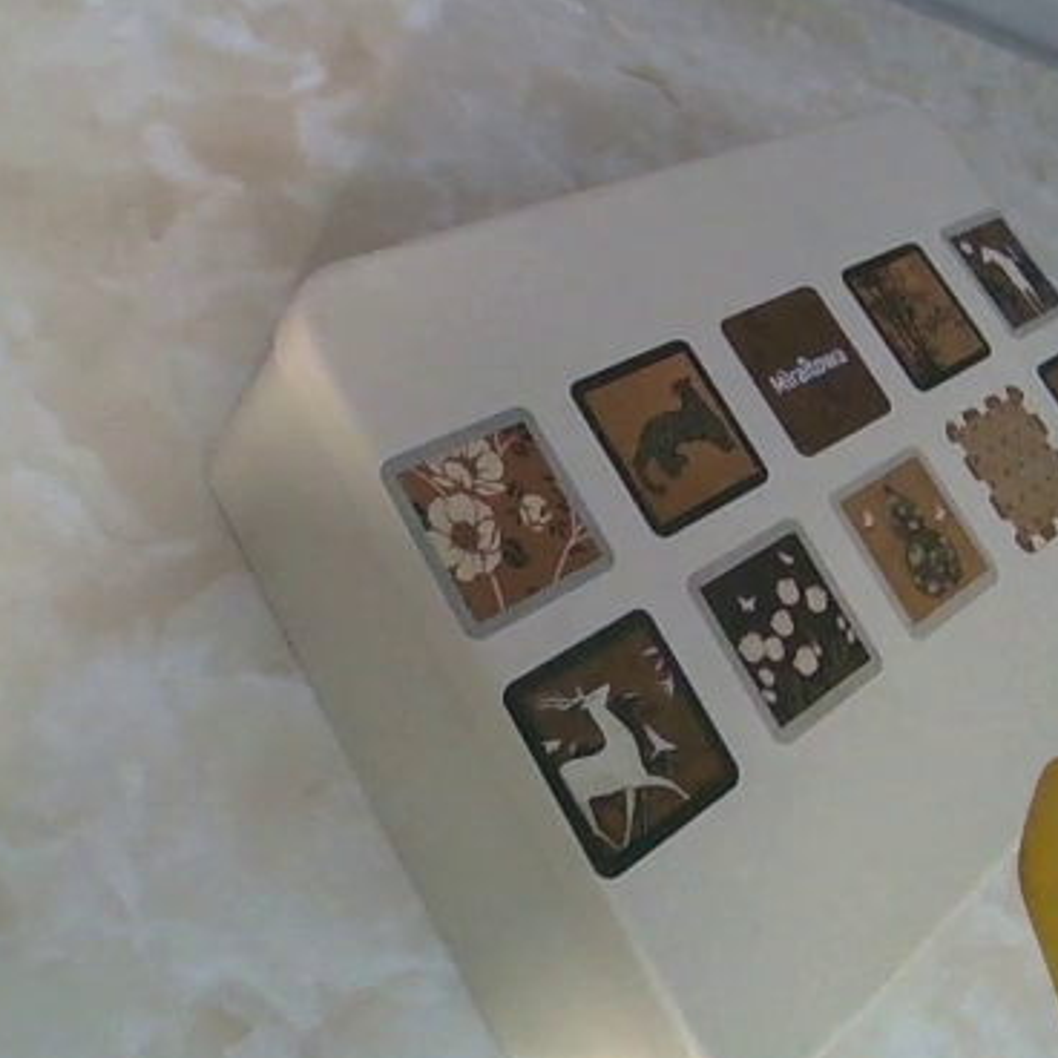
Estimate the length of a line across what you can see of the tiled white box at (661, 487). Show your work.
Real size ≈ 17.5 cm
Edges: (483, 225), (948, 910)
Size in pixels = √((948 − 483)² + (910 − 225)²) = 828 px
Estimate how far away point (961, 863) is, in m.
0.24
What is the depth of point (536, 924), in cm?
22.2
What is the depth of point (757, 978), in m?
0.21
